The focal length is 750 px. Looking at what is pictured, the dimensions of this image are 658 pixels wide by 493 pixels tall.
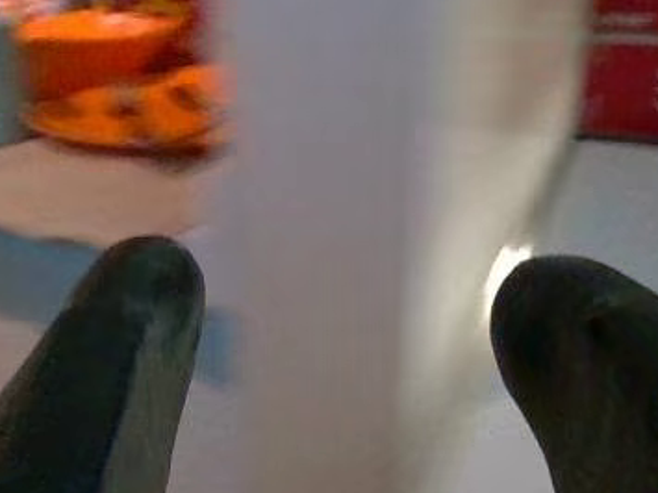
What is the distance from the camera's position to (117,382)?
0.219ft

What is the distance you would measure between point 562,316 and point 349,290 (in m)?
0.22

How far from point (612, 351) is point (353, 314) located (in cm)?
23.0

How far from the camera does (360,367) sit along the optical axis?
315 millimetres

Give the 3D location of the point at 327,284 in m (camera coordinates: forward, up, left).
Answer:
(0.305, -0.015, 0.001)

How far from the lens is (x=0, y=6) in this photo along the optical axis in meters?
0.79

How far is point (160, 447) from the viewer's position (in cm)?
7.9

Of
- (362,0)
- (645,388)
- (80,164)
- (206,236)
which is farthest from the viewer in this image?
(80,164)

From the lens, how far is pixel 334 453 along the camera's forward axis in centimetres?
34.4

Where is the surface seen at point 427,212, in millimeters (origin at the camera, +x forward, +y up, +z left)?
(286, 13, -37)

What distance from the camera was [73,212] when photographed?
1.268 ft

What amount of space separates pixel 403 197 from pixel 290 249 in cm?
5.9

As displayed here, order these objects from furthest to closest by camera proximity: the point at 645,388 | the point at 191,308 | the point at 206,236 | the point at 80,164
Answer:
the point at 80,164
the point at 206,236
the point at 191,308
the point at 645,388

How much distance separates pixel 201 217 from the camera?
0.33m

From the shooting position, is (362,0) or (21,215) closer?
(362,0)

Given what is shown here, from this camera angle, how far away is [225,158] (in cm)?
30.6

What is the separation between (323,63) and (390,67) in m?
0.03

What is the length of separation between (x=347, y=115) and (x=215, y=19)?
63 millimetres

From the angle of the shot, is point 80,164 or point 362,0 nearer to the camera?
point 362,0

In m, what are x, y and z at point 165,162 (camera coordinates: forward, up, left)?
(0.453, 0.052, 0.100)

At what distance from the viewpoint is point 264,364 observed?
0.34 meters

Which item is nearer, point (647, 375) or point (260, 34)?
point (647, 375)

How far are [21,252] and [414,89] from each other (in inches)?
8.96
